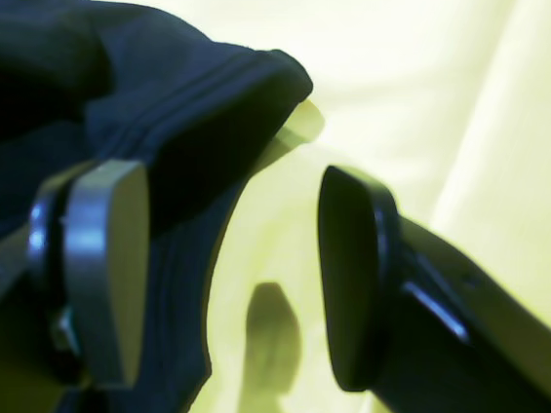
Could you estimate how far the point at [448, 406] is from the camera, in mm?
The point at [448, 406] sits about 77 millimetres away.
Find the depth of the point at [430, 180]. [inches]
The depth is 9.8 inches.
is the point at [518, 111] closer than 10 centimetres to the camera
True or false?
False.
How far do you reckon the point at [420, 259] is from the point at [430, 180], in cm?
Just about 16.9 centimetres.
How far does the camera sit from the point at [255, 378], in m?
That's 0.240 metres.
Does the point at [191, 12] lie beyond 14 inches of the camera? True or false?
False.
